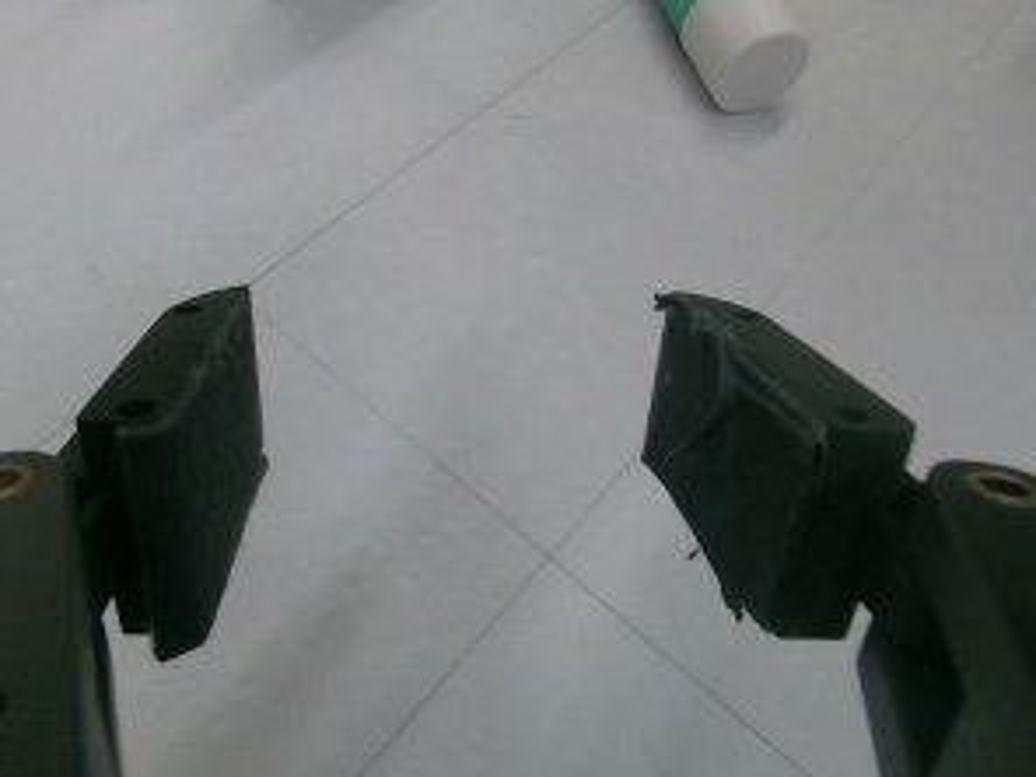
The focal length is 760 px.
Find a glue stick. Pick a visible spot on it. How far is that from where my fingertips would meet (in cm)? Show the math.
Where the fingertips would meet: pixel (439, 387), depth: about 10.8 cm
Glue stick: pixel (736, 47), depth: about 19.8 cm
Ahead = object depth - fingertip depth = 19.8 - 10.8 = 9.0 cm
Right of the fingertips: about 8.2 cm
Down from the fingertips: about -9.3 cm
Distance = sqrt(ahead^2 + right^2 + down^2) = sqrt(9.0^2 + 8.2^2 + (-9.3)^2) = 15.3 cm
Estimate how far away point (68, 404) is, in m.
0.16
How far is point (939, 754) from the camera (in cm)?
6.4
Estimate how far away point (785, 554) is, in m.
0.08
